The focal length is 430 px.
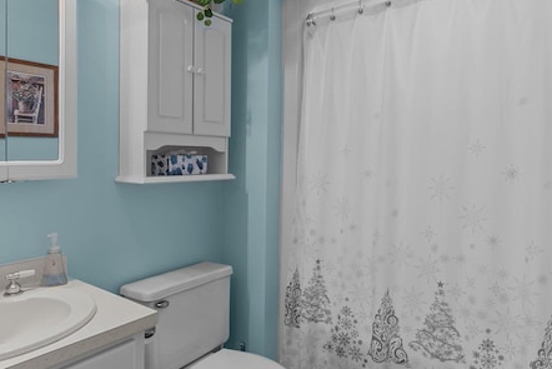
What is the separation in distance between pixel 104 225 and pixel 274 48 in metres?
1.11

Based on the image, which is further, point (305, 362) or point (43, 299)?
point (305, 362)

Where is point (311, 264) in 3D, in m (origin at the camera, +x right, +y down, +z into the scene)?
(0.16, 0.37, 2.02)

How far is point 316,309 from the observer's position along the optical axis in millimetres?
2030

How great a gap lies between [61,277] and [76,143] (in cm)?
48

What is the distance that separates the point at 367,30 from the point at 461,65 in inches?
17.0

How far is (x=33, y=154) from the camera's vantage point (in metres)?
1.41

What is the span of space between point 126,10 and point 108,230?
2.91 feet

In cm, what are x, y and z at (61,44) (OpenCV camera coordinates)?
(-74, -48, 145)

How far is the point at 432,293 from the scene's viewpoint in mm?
1699

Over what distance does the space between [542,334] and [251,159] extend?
52.6 inches

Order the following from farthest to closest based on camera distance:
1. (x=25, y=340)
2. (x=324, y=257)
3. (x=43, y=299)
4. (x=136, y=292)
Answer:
1. (x=324, y=257)
2. (x=136, y=292)
3. (x=43, y=299)
4. (x=25, y=340)

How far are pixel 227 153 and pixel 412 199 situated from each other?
90 centimetres

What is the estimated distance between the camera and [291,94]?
2.08 m

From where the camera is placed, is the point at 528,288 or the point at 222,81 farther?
the point at 222,81

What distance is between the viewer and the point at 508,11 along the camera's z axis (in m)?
1.49

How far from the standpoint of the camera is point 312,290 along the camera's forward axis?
6.67 ft

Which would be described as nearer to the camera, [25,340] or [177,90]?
[25,340]

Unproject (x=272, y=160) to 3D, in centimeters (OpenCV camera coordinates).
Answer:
(-2, -12, 208)

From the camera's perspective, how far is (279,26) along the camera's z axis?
2.05 metres

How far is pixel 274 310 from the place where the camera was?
7.06ft

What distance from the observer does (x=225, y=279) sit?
6.63 feet

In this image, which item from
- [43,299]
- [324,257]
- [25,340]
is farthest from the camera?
[324,257]
